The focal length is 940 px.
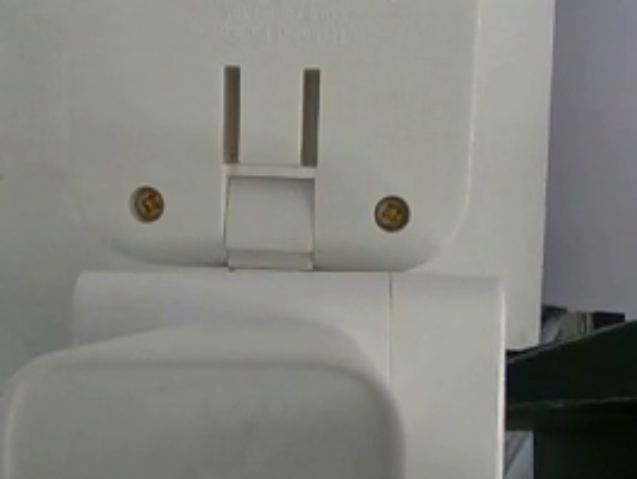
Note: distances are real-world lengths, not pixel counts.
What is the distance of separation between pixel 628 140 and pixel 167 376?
0.729 metres

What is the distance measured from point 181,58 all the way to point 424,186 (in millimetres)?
42

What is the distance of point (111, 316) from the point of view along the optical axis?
0.431 ft

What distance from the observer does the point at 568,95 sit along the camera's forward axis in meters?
0.769

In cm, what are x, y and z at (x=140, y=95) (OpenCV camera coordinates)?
(-2.7, -2.1, 14.8)

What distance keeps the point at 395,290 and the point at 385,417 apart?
0.051 m

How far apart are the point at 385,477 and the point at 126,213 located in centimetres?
7.6

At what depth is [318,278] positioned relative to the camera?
138 millimetres

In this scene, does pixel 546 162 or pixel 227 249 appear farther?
pixel 546 162

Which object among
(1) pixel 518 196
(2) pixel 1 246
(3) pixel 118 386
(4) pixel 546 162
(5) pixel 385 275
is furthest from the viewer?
(4) pixel 546 162

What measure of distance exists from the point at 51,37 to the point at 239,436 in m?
0.192

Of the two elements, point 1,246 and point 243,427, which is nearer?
point 243,427

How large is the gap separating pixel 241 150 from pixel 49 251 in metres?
0.127

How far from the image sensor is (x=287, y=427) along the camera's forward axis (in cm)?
8.5

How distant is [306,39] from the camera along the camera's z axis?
0.485ft

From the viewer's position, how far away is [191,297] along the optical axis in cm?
13.4

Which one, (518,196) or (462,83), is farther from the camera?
(518,196)

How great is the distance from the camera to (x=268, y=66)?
0.484 ft

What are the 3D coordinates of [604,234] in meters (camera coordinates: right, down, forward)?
(0.242, -0.003, 0.791)

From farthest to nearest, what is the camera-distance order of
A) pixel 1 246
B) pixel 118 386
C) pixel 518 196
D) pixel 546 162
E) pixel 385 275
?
pixel 546 162, pixel 518 196, pixel 1 246, pixel 385 275, pixel 118 386

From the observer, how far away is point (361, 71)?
0.147 metres

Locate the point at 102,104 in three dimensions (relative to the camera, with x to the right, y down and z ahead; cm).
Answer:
(-3.3, -2.0, 14.8)

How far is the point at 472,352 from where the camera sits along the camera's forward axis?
0.441ft
